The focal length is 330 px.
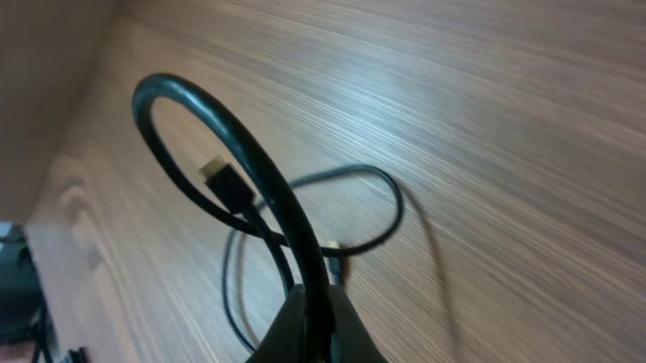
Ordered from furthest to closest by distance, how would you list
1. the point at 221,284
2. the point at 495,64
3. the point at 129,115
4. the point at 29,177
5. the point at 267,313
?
the point at 29,177 → the point at 129,115 → the point at 221,284 → the point at 267,313 → the point at 495,64

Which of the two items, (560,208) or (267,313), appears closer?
(560,208)

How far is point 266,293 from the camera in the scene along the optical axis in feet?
1.03

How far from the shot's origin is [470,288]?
0.721ft

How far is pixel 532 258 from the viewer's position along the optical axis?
20.4cm

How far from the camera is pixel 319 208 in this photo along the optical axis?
297 mm

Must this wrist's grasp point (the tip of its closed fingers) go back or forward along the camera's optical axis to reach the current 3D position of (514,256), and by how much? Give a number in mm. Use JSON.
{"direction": "forward", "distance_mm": 114}

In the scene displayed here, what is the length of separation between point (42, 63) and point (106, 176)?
26.8 centimetres

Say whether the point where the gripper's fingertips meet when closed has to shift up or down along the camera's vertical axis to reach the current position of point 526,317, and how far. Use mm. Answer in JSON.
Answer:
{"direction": "down", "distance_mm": 50}

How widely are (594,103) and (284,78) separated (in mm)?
262

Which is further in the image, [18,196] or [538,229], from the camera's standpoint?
[18,196]

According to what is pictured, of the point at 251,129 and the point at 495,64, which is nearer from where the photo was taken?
the point at 495,64

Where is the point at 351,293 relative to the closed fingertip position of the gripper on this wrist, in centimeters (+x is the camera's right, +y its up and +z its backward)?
(2.6, -5.7, -17.2)

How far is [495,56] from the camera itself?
23.5 centimetres

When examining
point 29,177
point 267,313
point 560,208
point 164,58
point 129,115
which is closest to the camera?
point 560,208

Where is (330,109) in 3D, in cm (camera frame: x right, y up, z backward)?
(1.0, 6.7, -30.8)

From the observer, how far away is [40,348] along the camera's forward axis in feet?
7.44

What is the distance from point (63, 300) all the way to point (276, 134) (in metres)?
0.52

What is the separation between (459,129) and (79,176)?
65.5 centimetres

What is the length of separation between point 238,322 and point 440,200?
0.756 feet

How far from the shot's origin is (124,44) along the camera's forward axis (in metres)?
0.58

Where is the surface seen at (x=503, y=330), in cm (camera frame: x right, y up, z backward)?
(11.6, -9.5, -20.6)

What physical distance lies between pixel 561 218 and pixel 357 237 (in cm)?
14.0

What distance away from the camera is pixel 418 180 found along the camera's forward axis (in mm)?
251

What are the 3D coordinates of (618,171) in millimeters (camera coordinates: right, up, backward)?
(173, 5, -188)

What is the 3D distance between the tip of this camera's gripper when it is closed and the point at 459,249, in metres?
0.17

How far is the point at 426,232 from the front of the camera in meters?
0.24
